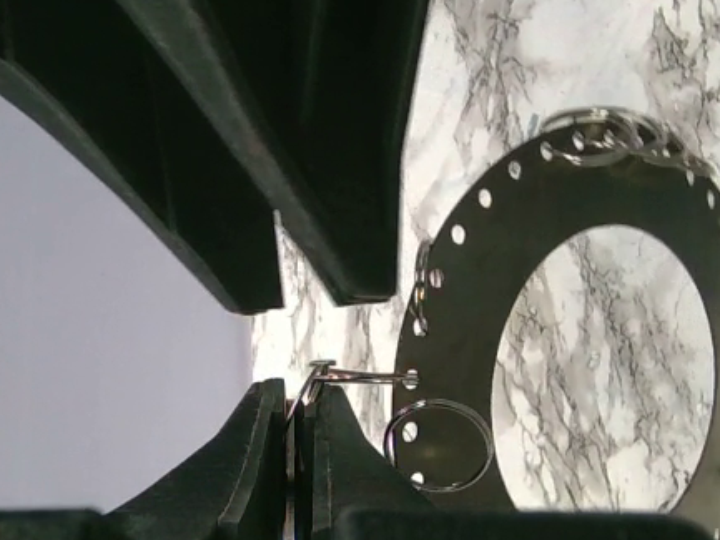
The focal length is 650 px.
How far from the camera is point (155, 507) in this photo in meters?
0.075

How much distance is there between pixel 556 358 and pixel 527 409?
4.1 centimetres

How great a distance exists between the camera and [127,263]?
69.2cm

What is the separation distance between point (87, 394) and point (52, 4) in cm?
56.5

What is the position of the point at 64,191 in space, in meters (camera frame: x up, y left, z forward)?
(0.081, 0.306, 0.666)

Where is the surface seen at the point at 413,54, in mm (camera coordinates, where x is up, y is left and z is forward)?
(42, -10, 130)

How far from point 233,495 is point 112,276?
2.121 ft

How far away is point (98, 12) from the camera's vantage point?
0.482ft

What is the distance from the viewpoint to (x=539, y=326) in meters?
0.436

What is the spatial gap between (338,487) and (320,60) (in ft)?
0.239

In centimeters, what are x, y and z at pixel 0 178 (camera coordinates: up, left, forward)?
(9.0, 35.3, 62.9)

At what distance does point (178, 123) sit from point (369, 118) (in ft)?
0.184

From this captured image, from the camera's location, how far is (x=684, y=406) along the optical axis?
35.7 cm

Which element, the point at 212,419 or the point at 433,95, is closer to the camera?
the point at 433,95

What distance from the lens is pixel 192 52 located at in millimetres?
106

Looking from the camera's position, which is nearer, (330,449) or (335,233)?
(330,449)

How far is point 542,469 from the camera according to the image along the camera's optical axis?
41.9 cm

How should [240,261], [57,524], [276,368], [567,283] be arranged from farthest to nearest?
[276,368] → [567,283] → [240,261] → [57,524]

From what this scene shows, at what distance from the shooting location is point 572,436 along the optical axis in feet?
1.334

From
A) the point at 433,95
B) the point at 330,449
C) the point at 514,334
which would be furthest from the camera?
the point at 433,95

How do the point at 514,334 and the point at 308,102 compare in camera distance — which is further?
the point at 514,334

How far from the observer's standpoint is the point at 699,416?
350mm

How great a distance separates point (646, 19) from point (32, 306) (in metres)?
0.567
